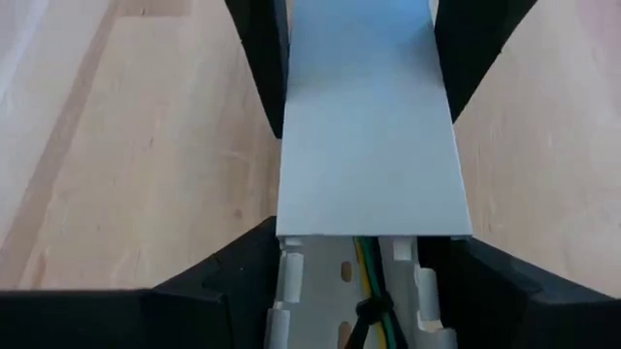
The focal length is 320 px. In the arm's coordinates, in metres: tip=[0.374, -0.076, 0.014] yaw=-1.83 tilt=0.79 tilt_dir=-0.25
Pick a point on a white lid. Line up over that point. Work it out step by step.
White lid: pixel (369, 145)
Going straight down, the gripper lands at: (342, 232)
Gap right in the picture ≈ 0.005 m
Gap up in the picture ≈ 0.015 m
Picture right, in the arm's axes = (cos(yaw), sin(yaw)) = (cos(-1.83), sin(-1.83)) = (-0.256, -0.967)
Picture up, in the arm's axes = (-sin(yaw), cos(yaw)) = (0.967, -0.256)
Move = gap right × picture right + gap up × picture up = 0.005 × (-0.256, -0.967) + 0.015 × (0.967, -0.256) = (0.013, -0.009) m
New position = tip + move = (0.374, -0.076) + (0.013, -0.009) = (0.387, -0.085) m
Length of the move = √(0.013² + (-0.009)²) = 0.016 m
Lined up already (within 0.02 m)? 0.016 < 0.02, so yes
